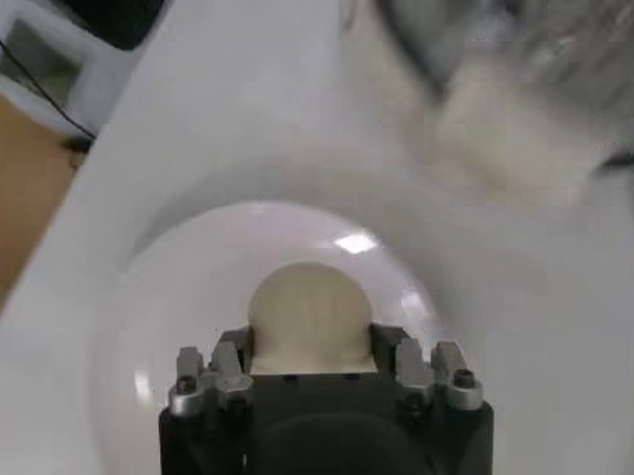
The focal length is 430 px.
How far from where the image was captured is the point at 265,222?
1.212 feet

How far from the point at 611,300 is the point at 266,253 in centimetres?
33.7

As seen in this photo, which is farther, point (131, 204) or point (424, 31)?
point (131, 204)

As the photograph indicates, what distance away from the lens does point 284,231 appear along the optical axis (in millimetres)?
373

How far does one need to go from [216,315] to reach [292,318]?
176 millimetres

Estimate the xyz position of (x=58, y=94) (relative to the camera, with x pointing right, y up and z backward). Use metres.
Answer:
(-0.590, 0.326, -0.949)

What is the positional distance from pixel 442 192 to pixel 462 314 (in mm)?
117

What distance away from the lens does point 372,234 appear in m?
0.40

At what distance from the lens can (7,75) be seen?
87.6cm

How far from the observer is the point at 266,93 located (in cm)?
39.7

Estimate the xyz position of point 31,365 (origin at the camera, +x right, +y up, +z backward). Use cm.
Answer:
(-25.5, -11.4, -36.5)

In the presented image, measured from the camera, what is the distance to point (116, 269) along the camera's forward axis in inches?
14.87

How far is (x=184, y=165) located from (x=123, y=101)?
8.1 cm

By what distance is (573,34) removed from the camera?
0.27 m

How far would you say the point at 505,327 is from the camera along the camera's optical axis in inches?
16.16

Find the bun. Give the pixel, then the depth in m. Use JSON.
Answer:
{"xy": [310, 316], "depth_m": 0.223}

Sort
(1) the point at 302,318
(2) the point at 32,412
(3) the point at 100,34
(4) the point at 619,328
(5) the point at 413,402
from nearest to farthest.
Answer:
(5) the point at 413,402 → (1) the point at 302,318 → (2) the point at 32,412 → (4) the point at 619,328 → (3) the point at 100,34

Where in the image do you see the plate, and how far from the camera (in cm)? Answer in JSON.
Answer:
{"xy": [171, 336], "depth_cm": 37.3}

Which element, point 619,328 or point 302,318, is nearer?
point 302,318
